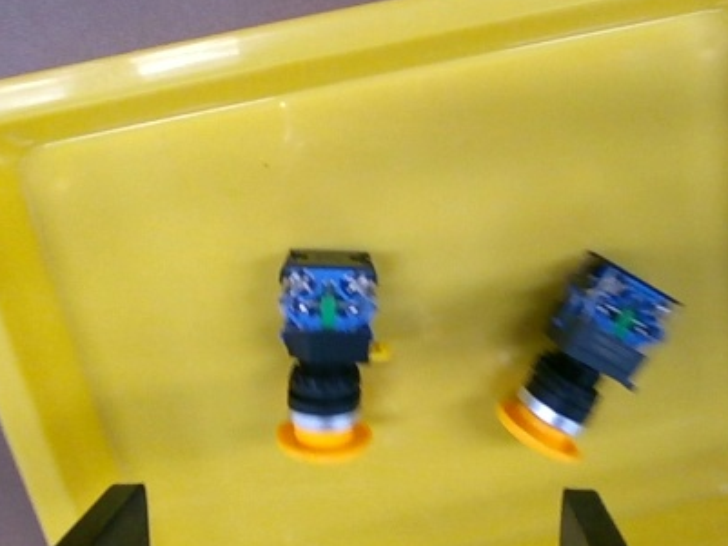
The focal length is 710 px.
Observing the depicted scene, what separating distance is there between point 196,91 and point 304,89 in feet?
0.13

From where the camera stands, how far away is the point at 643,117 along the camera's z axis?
27.3 centimetres

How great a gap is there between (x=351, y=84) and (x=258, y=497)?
184mm

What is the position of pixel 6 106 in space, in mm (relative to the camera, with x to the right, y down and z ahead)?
(-121, -57, 243)

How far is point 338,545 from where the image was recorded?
1.070ft

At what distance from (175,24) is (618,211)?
18.9cm

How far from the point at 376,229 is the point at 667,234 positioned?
0.12 metres

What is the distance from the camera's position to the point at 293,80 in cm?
26.3

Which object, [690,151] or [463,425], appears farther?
[463,425]

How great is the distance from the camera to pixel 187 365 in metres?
0.30

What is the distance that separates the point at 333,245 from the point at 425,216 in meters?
0.04

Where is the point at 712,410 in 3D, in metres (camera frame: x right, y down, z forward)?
(0.159, 0.063, 0.312)

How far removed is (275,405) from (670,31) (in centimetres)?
22.2

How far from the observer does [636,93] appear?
0.27 metres

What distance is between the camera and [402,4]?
23.7cm

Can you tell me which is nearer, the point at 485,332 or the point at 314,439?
the point at 314,439

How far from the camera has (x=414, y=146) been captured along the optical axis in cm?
27.5

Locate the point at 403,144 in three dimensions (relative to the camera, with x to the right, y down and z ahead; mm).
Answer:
(16, -51, 275)

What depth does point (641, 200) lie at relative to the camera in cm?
28.3

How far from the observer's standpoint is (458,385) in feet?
1.00
